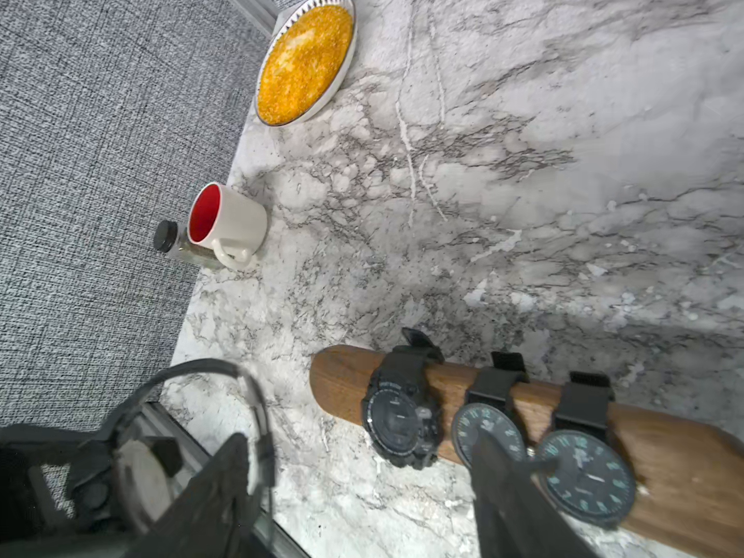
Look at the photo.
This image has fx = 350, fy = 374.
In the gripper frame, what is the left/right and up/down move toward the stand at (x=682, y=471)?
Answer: right by 138mm; down by 56mm
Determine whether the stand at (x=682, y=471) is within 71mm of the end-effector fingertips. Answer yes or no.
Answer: no
